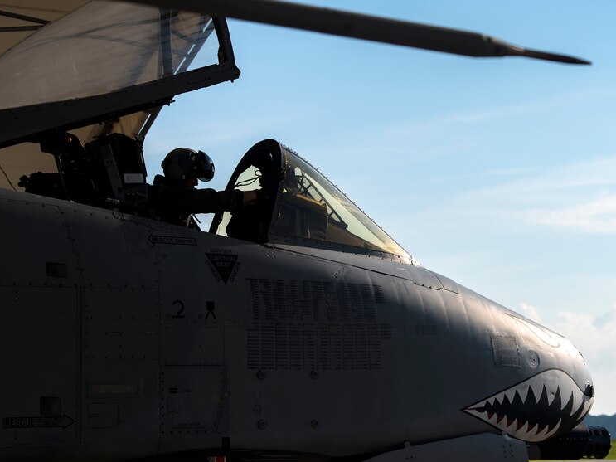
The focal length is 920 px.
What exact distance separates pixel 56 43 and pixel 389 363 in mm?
5343

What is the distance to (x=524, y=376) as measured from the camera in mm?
10507

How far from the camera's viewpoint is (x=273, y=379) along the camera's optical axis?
9.20 metres

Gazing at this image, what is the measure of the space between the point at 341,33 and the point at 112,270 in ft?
15.5

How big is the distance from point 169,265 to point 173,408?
4.54 feet

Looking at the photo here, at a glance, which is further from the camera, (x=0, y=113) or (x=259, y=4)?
(x=0, y=113)

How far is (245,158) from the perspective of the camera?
11199mm

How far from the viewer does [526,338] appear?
10859 mm

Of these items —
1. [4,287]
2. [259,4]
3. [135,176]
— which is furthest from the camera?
[135,176]

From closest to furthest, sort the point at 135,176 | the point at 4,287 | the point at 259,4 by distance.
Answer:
1. the point at 259,4
2. the point at 4,287
3. the point at 135,176

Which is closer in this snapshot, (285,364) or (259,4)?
(259,4)

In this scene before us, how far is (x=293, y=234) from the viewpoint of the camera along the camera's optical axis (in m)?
10.1

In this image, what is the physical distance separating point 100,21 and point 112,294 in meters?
3.67

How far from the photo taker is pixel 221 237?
9.61m

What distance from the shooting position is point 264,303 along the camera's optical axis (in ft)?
30.8

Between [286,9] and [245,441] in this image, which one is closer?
[286,9]

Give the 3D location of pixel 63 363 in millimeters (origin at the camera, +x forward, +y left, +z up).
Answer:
(8339, 2225, -1207)

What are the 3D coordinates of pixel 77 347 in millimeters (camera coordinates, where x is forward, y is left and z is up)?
(8441, 2123, -1069)

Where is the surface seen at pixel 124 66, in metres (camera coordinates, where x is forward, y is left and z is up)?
(10.25, 2.05, 1.84)

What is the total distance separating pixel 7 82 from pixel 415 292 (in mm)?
5262

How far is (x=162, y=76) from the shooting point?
1015 cm

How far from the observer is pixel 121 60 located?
10347 mm

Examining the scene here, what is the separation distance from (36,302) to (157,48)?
3.51 metres
